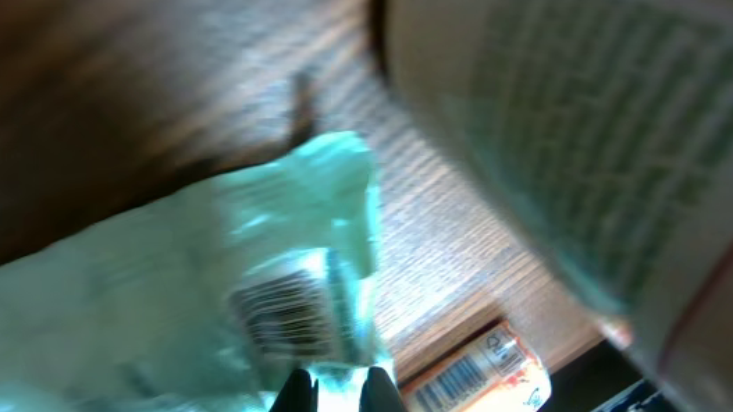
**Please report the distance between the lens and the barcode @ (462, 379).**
Roughly 0.165 m.

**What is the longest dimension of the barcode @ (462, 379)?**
That's around 0.025 m.

